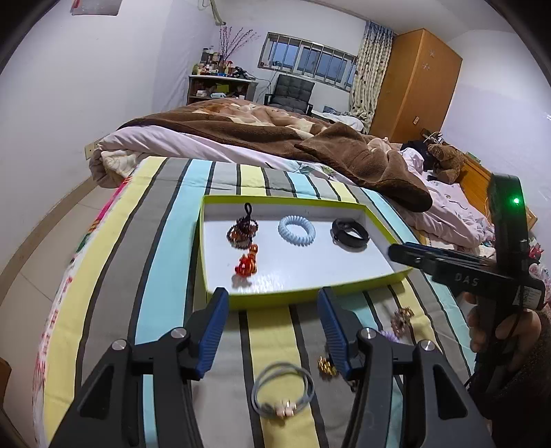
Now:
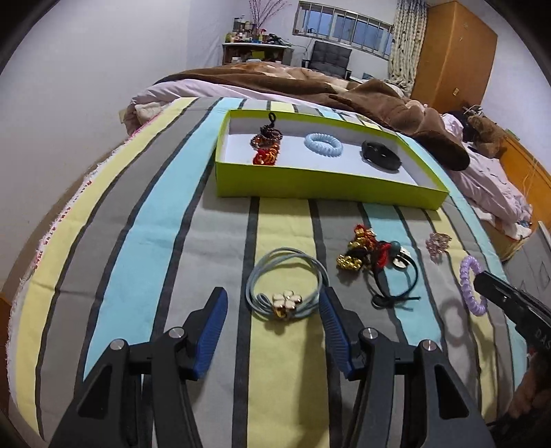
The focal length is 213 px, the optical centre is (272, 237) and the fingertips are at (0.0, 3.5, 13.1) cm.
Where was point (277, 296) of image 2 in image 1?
[278, 405]
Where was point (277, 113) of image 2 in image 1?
[252, 201]
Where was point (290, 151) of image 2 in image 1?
[266, 245]
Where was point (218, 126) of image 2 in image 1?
[193, 212]
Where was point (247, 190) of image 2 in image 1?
[234, 307]
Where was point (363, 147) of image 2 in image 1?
[334, 226]
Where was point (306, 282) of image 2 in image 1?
[296, 387]
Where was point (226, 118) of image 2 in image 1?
[201, 205]
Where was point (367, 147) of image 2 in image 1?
[339, 227]
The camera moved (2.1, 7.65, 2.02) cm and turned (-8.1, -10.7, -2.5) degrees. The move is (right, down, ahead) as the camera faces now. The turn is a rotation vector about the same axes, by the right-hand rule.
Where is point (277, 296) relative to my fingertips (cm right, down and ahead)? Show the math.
In image 1: (278, 405)
Lens distortion: too large to triangulate
Estimated depth ≈ 11.9 cm
Right of the camera = (x - centre x) · depth / focal length = (277 - 272) · 11.9 / 213 = 0.3 cm
Down from the camera = (y - centre y) · depth / focal length = (296 - 237) · 11.9 / 213 = 3.3 cm
From the fingertips = (right, down, depth) - fingertips = (0.3, 3.3, 11.9) - (0.0, 3.5, 13.1) = (0.3, -0.2, -1.2) cm
If I closed now, would that point be between the fingertips? yes
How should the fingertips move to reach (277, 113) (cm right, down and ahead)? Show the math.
In image 1: (252, 201)
Lens distortion: too large to triangulate
Estimated depth ≈ 25.7 cm
Right of the camera ≈ 0.8 cm
Down from the camera ≈ -17.0 cm
From the fingertips = (right, down, depth) - fingertips = (0.8, -17.0, 25.7) - (0.0, 3.5, 13.1) = (0.8, -20.5, 12.6) cm
If I closed now, would that point be between the fingertips? no
